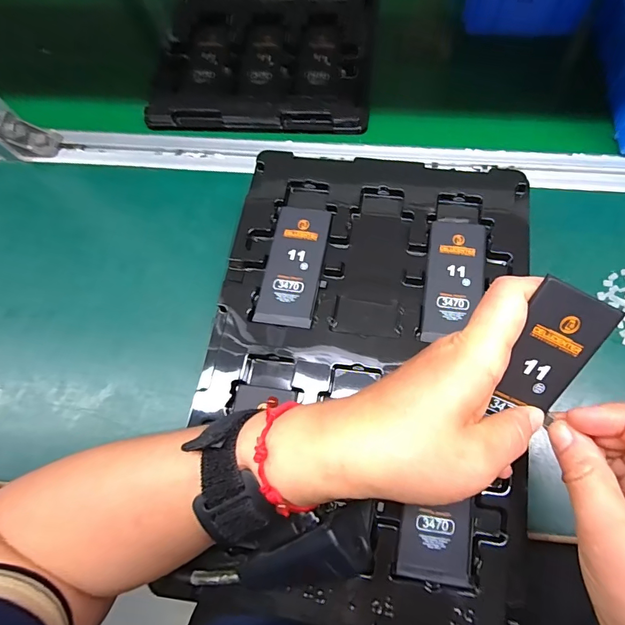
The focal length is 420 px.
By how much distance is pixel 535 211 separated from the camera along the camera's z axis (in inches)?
13.70

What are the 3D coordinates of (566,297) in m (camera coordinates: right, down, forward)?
(0.117, -0.006, 0.176)

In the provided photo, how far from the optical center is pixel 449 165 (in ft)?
1.31

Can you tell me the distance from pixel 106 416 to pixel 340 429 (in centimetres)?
25.5

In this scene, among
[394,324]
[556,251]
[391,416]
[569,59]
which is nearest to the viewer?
[391,416]

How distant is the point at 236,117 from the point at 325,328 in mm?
264

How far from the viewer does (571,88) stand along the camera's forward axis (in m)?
0.48

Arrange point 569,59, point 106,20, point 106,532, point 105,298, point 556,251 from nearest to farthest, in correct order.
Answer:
point 106,532
point 556,251
point 105,298
point 569,59
point 106,20

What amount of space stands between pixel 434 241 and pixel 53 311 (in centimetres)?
33.0

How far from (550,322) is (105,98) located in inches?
23.86

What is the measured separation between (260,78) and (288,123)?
6.5 cm

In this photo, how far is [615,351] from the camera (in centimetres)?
30.9

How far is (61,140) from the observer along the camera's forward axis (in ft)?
1.55

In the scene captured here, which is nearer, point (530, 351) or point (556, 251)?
point (530, 351)

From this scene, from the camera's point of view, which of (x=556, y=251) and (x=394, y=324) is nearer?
(x=394, y=324)

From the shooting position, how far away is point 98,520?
221mm

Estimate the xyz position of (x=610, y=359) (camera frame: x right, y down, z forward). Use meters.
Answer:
(0.243, 0.039, 0.308)

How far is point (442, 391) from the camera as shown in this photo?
16.8cm

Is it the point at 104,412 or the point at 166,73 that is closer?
the point at 104,412

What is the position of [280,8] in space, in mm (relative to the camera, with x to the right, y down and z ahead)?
(-30, -333, 470)

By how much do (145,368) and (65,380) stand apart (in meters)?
0.06

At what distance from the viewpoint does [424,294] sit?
30.6 cm

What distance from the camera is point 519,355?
191 mm
